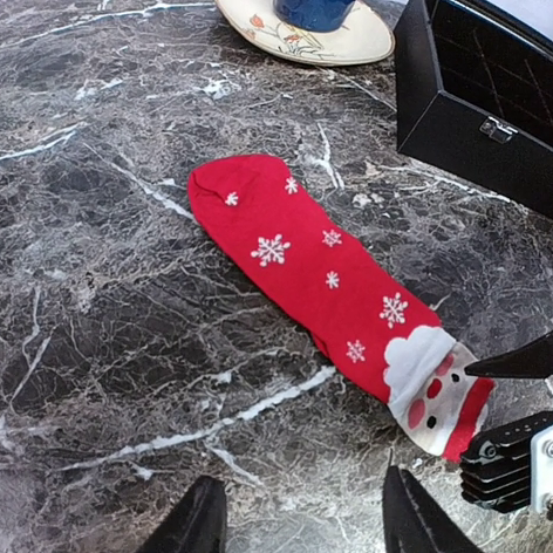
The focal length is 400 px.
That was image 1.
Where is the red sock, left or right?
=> right
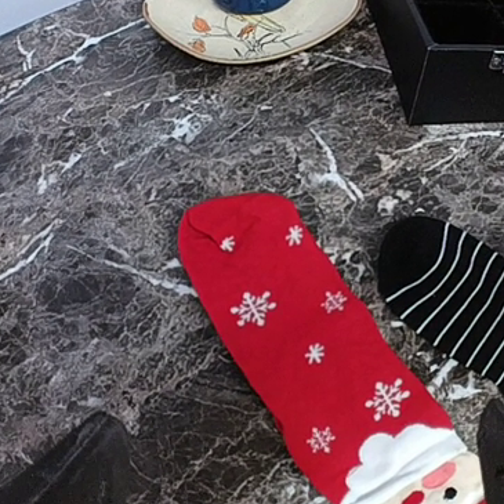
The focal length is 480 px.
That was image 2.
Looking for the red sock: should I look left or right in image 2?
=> right
